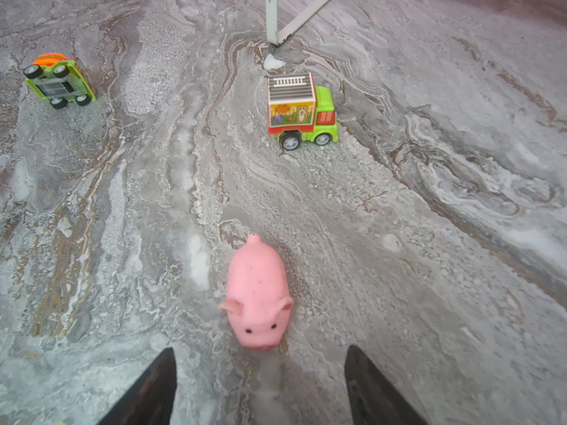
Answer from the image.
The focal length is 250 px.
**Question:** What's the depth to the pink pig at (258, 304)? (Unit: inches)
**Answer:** 4.5 inches from the camera.

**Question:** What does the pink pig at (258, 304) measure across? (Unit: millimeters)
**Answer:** Close to 32 millimeters.

